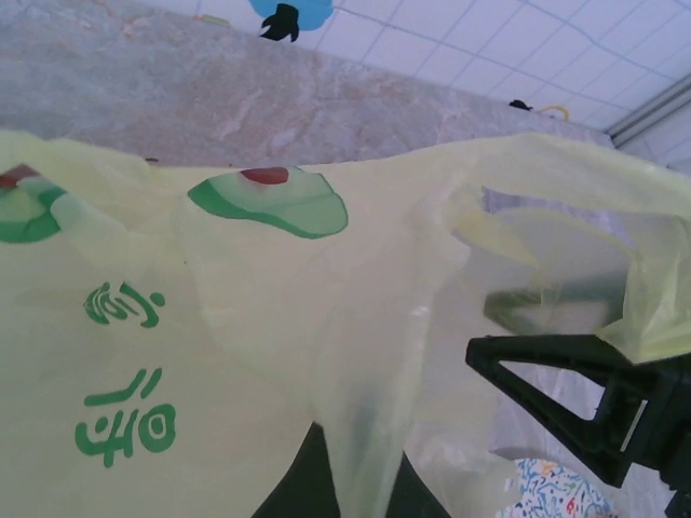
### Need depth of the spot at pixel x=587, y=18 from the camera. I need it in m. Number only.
0.509

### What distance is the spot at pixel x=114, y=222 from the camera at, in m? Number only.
0.255

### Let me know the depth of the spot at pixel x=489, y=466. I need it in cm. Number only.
33.1

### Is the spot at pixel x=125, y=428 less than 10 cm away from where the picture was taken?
no

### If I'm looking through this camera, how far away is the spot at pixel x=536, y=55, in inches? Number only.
21.7

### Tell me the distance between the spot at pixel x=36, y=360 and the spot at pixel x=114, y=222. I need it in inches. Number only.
3.4

